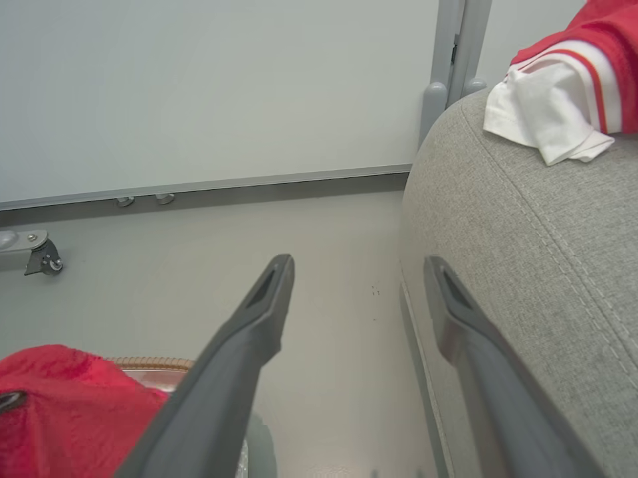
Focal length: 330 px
Operator: Is the spot at pixel 179,305 in excess of 50cm from the lens?
Robot: Yes
Operator: So how far away from us is the spot at pixel 157,271 in this picture?
Robot: 66.7cm
Operator: What's the distance to the spot at pixel 408,77 from the camera position?
Robot: 56.9cm
Operator: How far are the spot at pixel 408,77 and the spot at pixel 637,67 from each other?
Robot: 44.2cm
Operator: I'd like to know how much farther the spot at pixel 248,228 is than the spot at pixel 472,368 from where the camera is.
Robot: 66.5cm
Operator: The spot at pixel 252,333 is how far from the camera?
Robot: 8.2cm
